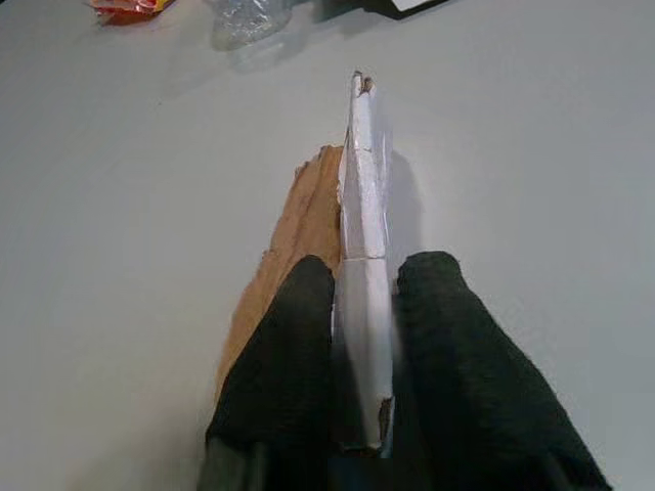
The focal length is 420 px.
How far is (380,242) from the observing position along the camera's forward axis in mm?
91

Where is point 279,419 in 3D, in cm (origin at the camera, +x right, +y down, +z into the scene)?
(-0.7, 2.4, 5.8)

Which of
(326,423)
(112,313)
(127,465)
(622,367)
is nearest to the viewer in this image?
(326,423)

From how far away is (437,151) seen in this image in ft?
0.459

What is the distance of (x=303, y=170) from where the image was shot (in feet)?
0.483

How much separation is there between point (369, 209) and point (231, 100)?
13.9 centimetres

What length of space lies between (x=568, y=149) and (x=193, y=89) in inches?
7.30

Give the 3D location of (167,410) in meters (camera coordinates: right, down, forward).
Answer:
(-0.045, 0.045, 0.115)

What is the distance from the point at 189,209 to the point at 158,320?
4.8 centimetres

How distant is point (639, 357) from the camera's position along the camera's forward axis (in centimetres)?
8.7

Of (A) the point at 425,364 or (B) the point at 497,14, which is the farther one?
(B) the point at 497,14

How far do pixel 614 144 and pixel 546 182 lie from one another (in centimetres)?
2.2

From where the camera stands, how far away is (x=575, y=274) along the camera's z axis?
10.1 cm

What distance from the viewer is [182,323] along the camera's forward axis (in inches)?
5.19

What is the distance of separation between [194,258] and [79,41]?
31.5 centimetres

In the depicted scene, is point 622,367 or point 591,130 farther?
point 591,130

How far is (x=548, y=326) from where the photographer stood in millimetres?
95

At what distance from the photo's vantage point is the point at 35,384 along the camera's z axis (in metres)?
0.137

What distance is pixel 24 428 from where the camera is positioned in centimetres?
12.8

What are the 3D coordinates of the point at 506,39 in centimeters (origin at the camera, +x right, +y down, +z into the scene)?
(6.9, -8.1, 16.2)

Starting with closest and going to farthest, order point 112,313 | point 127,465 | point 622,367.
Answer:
point 622,367
point 127,465
point 112,313

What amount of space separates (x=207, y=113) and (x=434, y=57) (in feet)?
0.360
